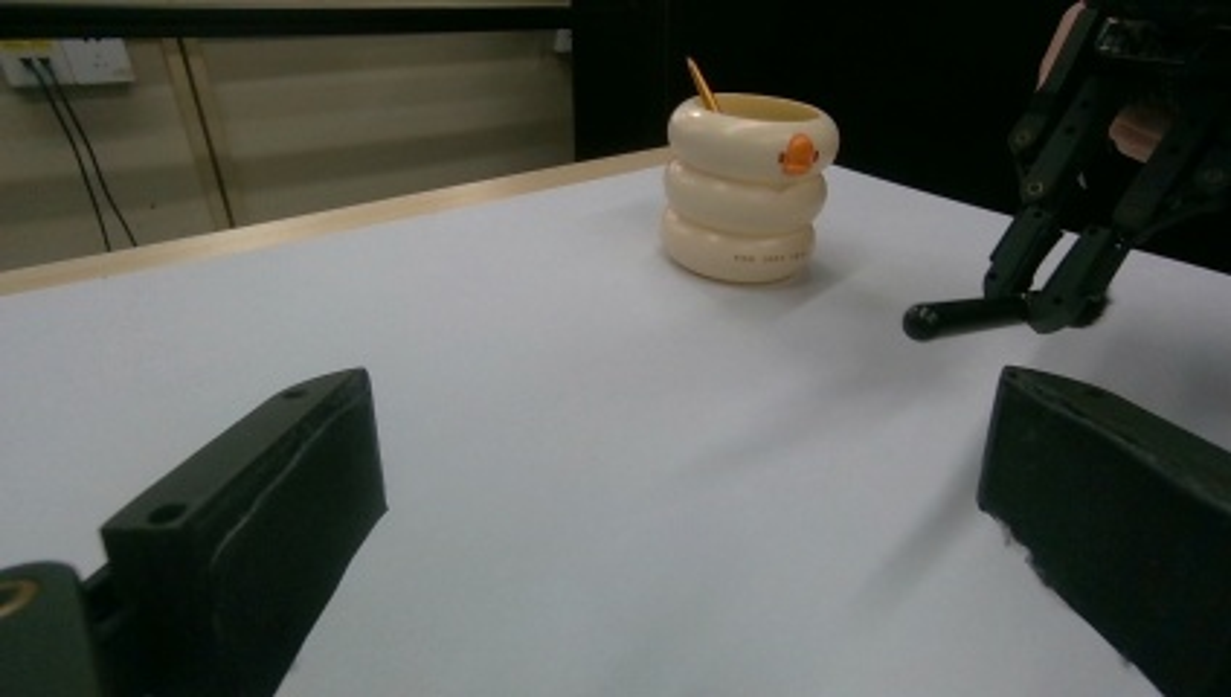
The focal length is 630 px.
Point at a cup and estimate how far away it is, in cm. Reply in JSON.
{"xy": [753, 149], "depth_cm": 34.4}
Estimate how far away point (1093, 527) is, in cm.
7.2
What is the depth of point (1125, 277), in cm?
43.9
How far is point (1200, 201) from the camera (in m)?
0.20
